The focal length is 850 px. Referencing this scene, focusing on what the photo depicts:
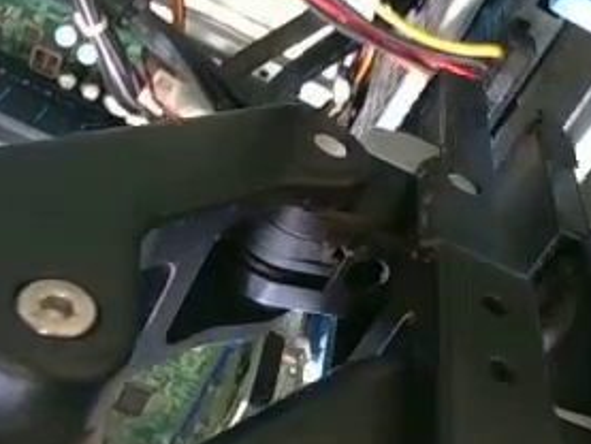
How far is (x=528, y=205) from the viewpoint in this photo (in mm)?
136

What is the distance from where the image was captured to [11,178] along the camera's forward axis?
0.277 ft

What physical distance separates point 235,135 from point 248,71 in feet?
0.630

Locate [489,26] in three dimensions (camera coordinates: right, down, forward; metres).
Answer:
(0.040, -0.040, 0.169)

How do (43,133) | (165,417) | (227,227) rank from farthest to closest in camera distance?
(165,417) > (43,133) > (227,227)

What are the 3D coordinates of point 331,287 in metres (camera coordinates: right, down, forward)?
(0.005, 0.008, 0.111)

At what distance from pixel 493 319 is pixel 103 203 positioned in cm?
4.1

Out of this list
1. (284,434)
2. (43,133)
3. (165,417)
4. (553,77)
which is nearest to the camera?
(284,434)

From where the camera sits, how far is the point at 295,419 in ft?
0.247

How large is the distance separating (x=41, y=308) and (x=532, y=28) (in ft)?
0.398

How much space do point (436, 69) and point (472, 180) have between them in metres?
0.055

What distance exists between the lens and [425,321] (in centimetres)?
8.8

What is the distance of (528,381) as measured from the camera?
0.264ft

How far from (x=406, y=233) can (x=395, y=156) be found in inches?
0.59

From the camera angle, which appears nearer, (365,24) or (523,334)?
(523,334)

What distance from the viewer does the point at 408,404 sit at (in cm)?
8.0

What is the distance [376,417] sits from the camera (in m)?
0.078

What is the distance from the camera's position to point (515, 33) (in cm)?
16.3

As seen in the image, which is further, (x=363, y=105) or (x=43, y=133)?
(x=43, y=133)

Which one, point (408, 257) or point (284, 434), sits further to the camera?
point (408, 257)

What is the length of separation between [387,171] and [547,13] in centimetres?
6.8

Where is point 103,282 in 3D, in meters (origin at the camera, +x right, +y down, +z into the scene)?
(-0.016, 0.005, 0.078)

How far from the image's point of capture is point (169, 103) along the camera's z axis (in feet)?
0.937
